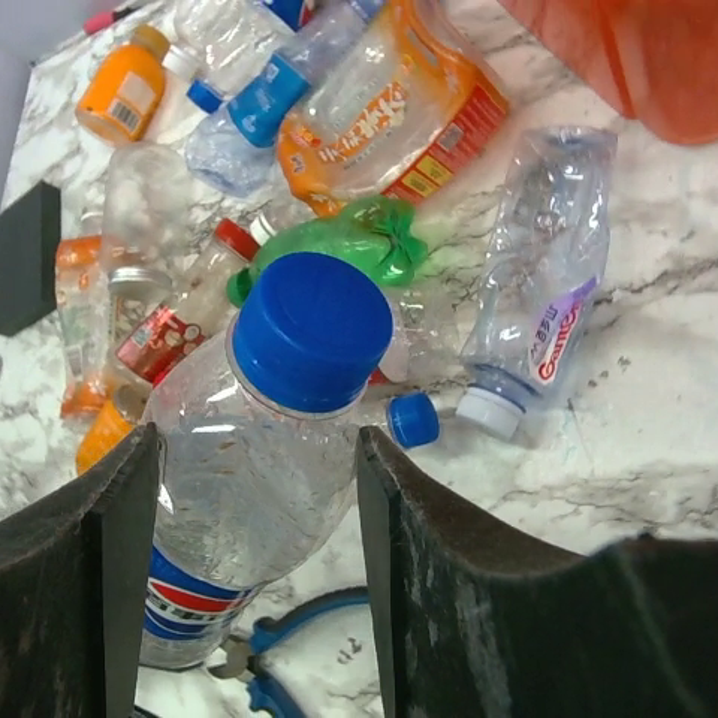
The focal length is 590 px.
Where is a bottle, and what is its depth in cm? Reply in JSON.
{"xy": [545, 268], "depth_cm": 34.2}
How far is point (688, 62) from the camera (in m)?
0.258
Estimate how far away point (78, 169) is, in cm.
68.1
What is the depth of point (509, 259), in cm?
35.6
